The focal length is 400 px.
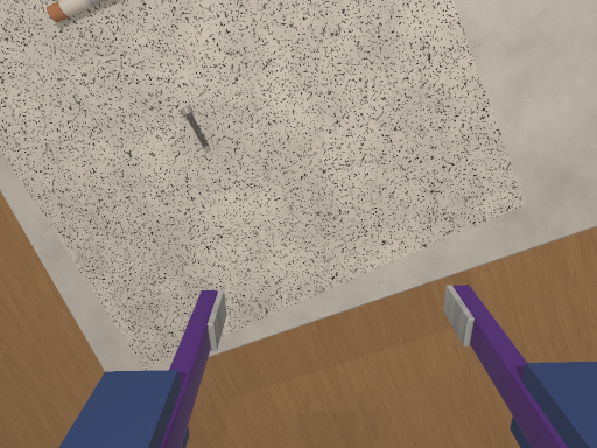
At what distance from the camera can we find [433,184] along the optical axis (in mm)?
346

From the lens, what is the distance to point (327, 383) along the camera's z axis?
57.48 inches

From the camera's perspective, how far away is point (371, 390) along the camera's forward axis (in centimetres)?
146.1

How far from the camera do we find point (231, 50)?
32.4cm

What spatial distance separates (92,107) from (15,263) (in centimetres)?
133.9

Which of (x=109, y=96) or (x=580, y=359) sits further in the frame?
(x=580, y=359)

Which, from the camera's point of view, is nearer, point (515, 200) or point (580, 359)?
point (515, 200)

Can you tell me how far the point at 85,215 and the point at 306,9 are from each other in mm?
263

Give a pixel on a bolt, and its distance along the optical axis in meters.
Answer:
(194, 124), 0.332 meters

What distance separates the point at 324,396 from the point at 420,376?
0.357 meters

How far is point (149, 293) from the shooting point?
1.252 feet

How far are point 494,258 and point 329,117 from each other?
0.197 m

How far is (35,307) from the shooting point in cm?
142.2

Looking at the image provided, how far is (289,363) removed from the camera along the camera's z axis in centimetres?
144.4

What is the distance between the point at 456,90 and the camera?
325 millimetres

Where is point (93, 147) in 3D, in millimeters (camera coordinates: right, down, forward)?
(-179, -67, 348)

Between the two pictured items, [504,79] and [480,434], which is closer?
[504,79]

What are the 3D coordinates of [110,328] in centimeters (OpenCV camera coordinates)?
(-18.7, 10.4, 39.3)
